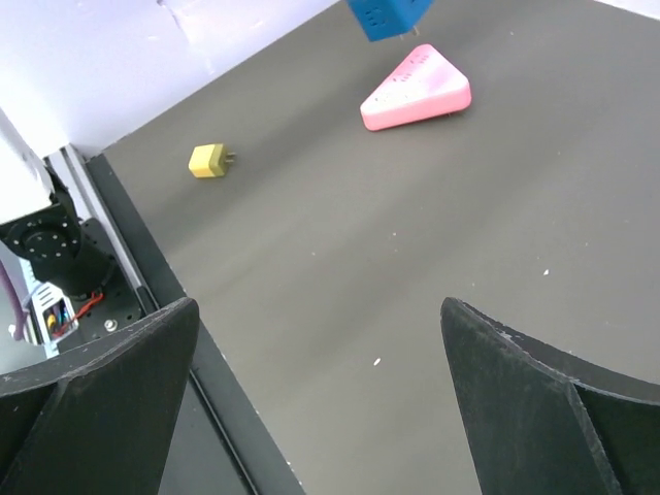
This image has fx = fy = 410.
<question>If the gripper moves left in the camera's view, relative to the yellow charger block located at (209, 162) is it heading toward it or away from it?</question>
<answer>toward it</answer>
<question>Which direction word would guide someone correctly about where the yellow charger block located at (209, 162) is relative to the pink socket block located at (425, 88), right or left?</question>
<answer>left</answer>
